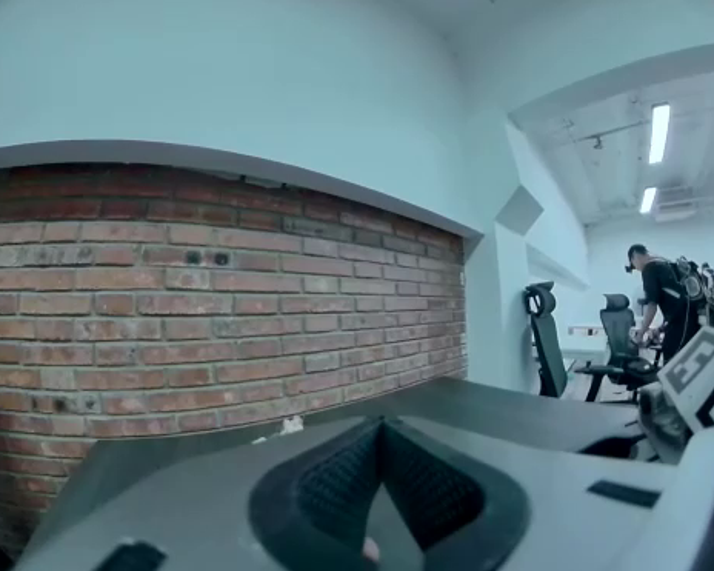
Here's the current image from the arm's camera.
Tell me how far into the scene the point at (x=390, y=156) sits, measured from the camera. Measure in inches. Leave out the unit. 28.6
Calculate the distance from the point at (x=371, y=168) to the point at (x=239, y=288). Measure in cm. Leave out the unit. 51.4
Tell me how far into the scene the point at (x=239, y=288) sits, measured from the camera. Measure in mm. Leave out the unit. 578
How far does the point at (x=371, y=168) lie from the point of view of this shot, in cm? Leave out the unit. 68.0
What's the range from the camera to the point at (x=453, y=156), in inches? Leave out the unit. 37.3
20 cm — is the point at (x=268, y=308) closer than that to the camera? Nope.
